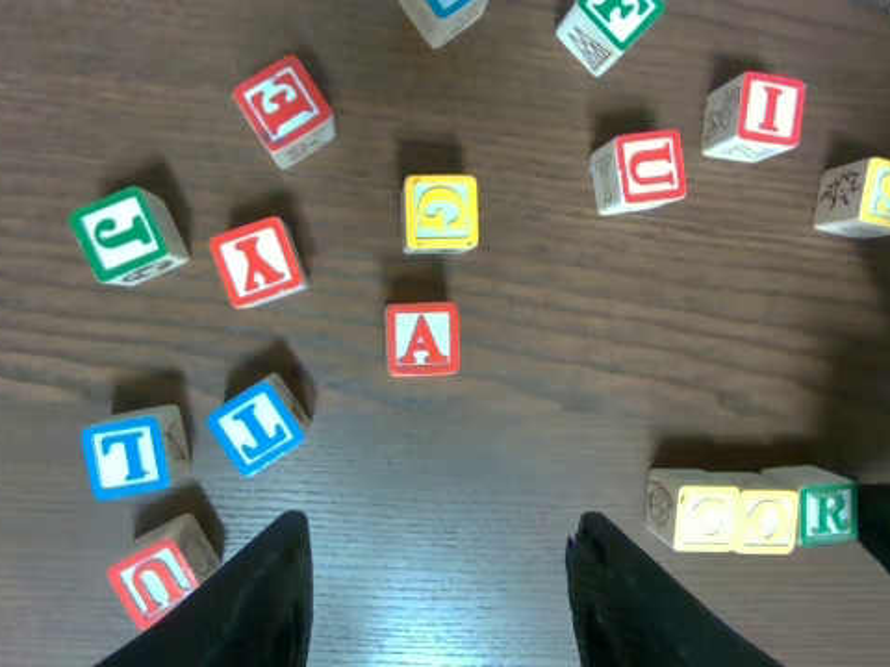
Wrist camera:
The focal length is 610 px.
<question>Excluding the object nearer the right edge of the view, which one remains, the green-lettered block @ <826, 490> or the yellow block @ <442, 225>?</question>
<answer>the yellow block</answer>
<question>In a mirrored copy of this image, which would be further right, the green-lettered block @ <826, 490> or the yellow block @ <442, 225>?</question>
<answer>the yellow block</answer>
